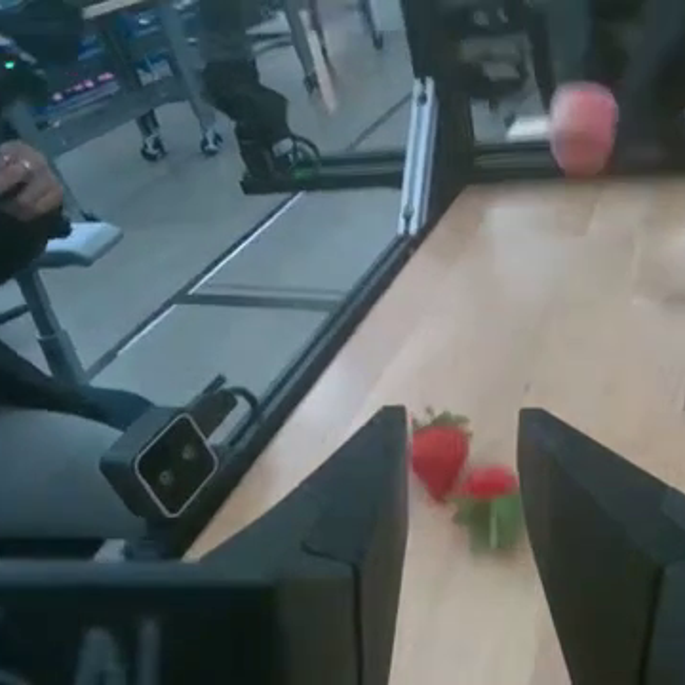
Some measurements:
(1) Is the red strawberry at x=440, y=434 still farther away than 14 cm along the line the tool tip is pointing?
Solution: yep
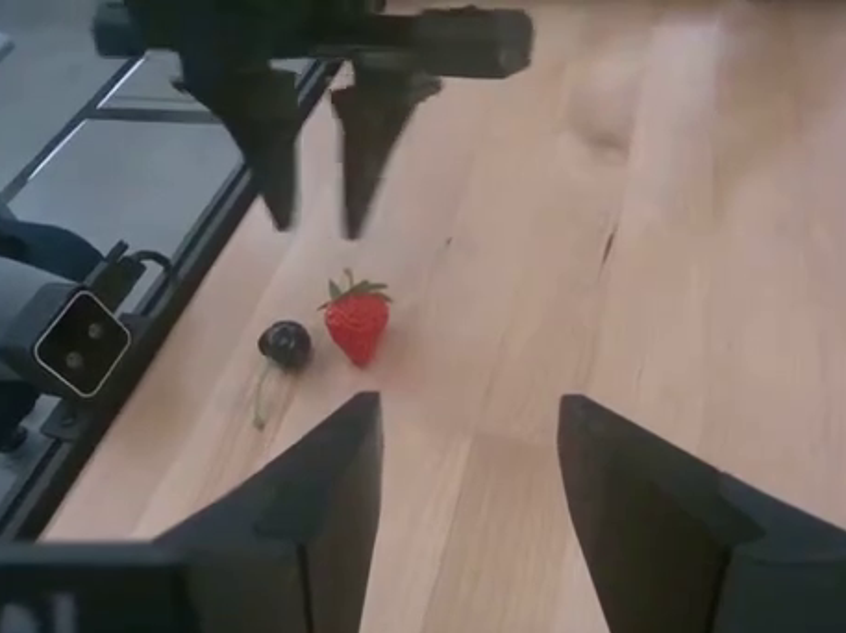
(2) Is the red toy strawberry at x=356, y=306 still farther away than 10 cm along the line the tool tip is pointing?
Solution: yep
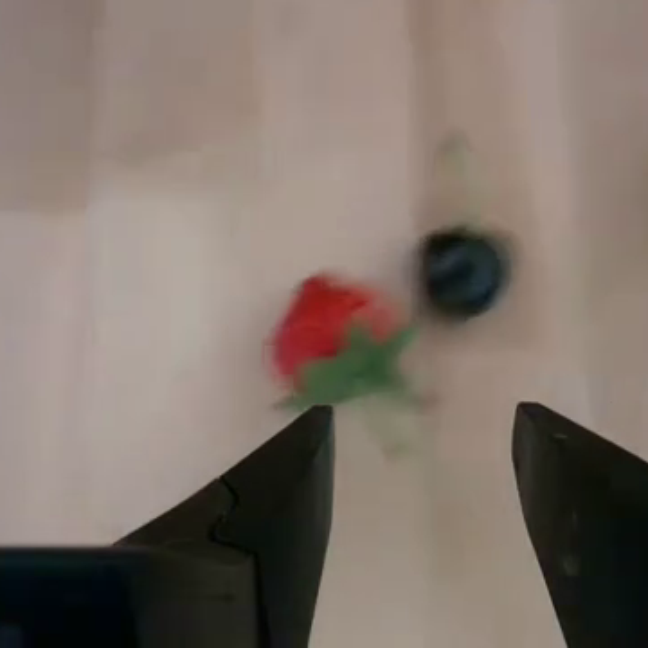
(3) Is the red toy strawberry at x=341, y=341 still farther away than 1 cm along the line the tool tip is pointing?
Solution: yep
